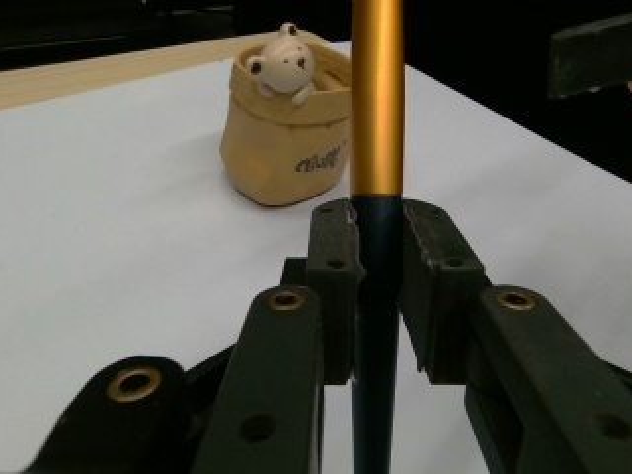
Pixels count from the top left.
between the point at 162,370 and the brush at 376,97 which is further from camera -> the brush at 376,97
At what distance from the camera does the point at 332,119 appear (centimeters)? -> 24.5 cm
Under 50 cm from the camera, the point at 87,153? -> yes
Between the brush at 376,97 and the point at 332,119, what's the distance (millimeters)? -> 163 mm
